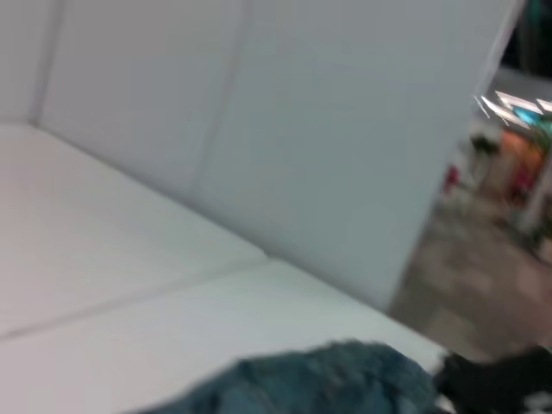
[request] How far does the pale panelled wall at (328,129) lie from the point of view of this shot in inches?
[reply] 32.6 inches from the camera.
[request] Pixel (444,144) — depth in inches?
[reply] I'd say 29.6 inches.
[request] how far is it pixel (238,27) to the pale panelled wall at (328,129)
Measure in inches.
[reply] Around 9.2 inches.
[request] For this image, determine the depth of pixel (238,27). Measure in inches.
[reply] Approximately 34.5 inches.
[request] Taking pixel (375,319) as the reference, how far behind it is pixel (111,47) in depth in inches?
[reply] About 9.5 inches further away.
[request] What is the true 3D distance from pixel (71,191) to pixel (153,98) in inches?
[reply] Just about 10.0 inches.
